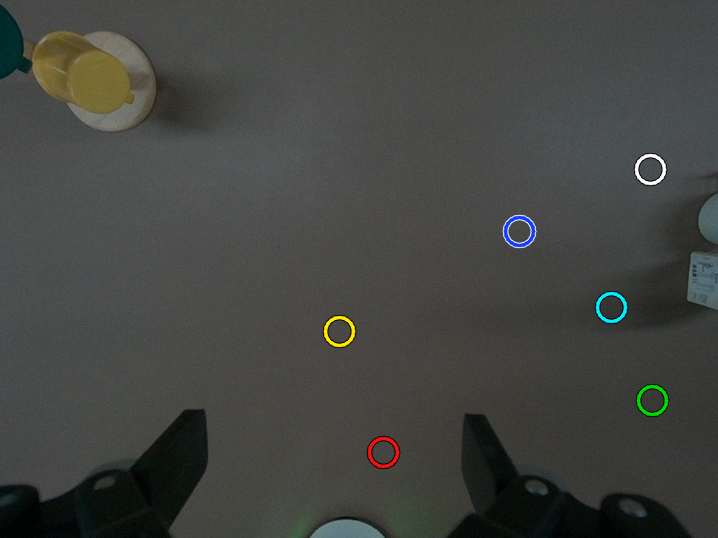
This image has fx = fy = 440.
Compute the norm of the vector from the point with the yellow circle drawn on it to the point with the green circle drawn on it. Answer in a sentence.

It comes to 485mm.

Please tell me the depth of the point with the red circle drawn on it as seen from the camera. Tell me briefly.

Estimated at 688mm.

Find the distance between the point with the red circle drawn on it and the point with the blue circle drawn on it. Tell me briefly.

~400mm

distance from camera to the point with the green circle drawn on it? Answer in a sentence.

The point with the green circle drawn on it sits about 652mm away.

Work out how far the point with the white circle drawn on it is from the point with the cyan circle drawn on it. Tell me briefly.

Estimated: 199mm.

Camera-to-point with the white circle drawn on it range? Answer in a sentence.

That's 593mm.

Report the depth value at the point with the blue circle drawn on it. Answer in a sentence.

That's 617mm.

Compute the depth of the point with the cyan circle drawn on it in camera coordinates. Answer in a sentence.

Its depth is about 630mm.

